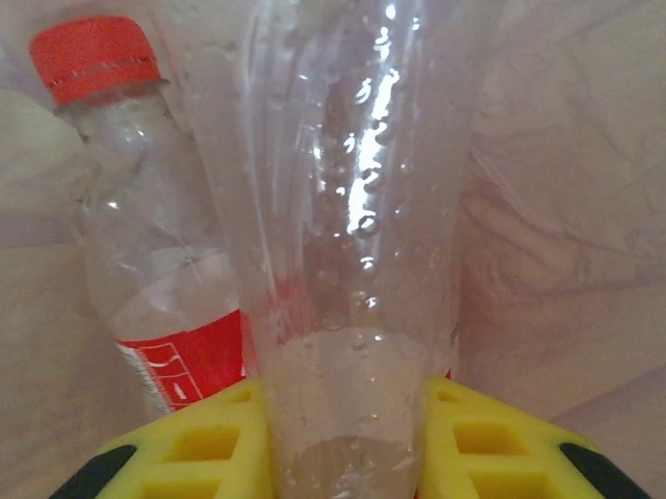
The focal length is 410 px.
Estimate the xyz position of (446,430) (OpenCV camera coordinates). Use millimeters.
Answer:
(17, 29, 65)

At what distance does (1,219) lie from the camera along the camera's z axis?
0.154m

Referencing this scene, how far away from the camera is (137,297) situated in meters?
0.120

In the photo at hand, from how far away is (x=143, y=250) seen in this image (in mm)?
120

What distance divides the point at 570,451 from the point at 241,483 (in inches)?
1.85

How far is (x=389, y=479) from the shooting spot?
5.7 centimetres

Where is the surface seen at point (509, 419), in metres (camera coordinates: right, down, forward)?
(0.028, 0.028, 0.066)

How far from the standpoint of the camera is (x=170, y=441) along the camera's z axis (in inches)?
2.43

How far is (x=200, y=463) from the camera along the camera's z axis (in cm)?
5.7

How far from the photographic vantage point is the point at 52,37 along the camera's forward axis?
102 millimetres

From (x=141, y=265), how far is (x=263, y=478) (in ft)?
0.273

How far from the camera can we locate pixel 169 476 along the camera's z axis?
5.5 centimetres

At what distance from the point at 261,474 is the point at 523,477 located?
36mm

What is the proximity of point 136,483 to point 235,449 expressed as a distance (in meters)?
0.014
